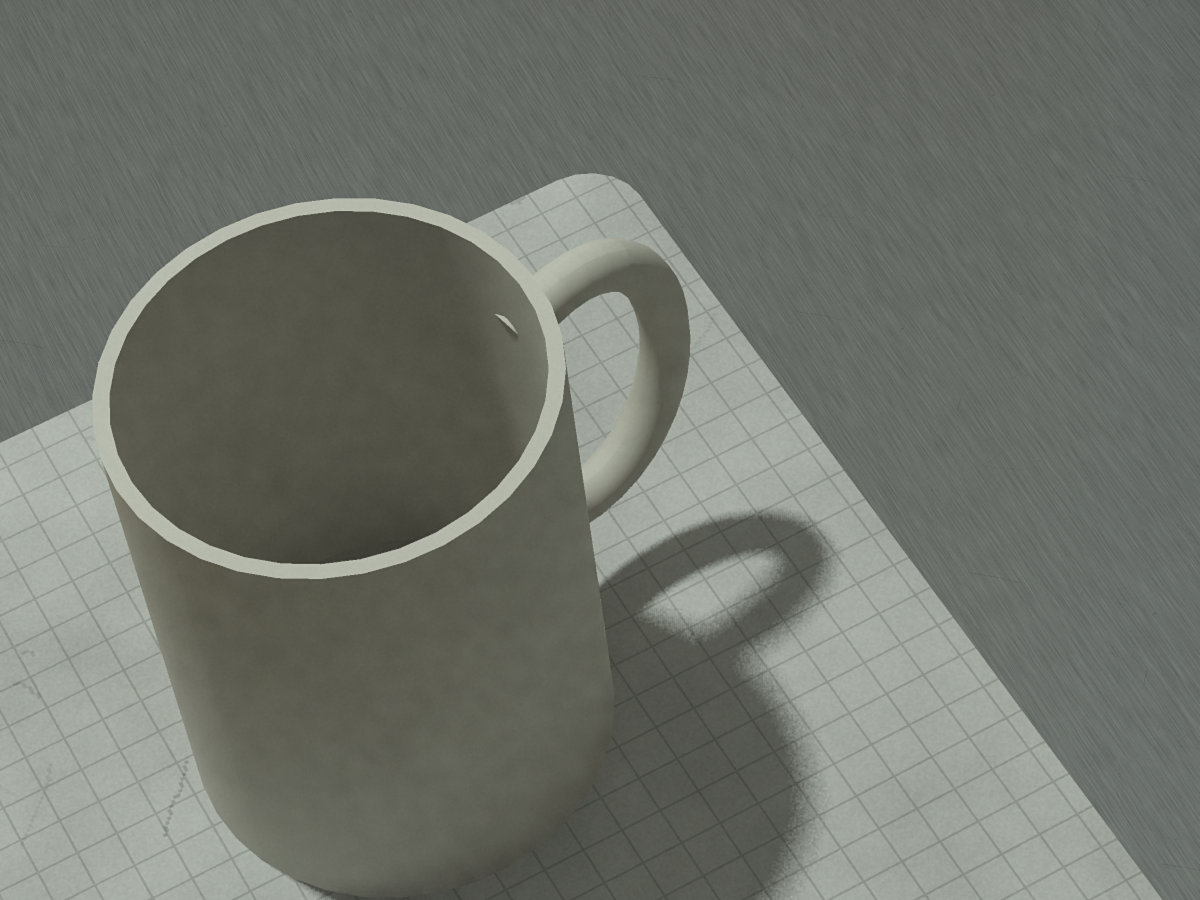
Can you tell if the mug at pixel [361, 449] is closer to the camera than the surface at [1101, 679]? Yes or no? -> yes
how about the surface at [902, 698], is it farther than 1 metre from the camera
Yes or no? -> no
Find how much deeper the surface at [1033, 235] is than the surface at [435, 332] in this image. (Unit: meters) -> 1.29
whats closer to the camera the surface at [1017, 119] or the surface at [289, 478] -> surface at [289, 478]
